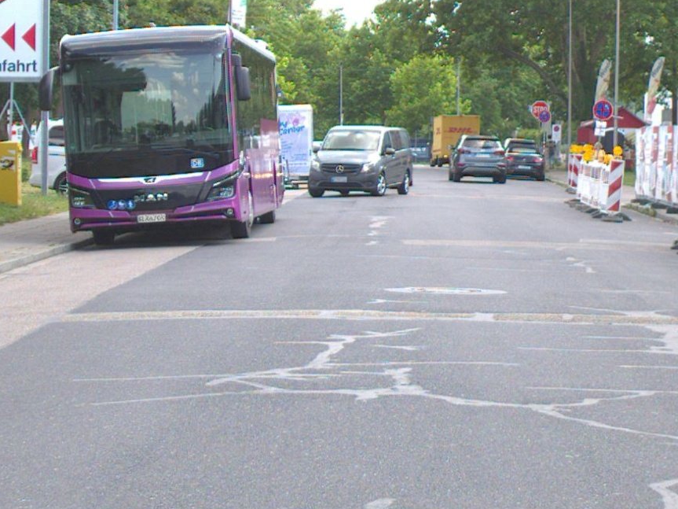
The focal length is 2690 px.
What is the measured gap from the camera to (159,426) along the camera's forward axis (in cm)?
1417

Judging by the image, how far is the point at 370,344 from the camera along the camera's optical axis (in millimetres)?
19279

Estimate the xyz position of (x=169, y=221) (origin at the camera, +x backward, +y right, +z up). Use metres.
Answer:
(-40.13, -2.52, 0.49)

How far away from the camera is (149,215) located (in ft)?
128

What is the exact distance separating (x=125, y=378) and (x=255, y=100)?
2261cm

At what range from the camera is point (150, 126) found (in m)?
41.7

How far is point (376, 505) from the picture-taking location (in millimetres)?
11210

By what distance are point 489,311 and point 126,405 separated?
321 inches

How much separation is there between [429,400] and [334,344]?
384 cm

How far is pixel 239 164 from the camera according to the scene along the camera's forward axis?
129 ft

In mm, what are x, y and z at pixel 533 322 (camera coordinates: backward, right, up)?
(-21576, 1558, -545)

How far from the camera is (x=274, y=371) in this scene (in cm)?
1727

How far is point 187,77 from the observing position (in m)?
40.6

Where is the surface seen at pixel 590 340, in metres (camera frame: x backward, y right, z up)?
(-19.82, 1.85, -0.62)

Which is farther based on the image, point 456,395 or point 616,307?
point 616,307

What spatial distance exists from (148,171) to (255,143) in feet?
5.27

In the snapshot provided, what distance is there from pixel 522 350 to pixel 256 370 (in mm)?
2475

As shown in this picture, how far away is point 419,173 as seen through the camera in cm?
7075

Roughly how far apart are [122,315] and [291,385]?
21.6ft
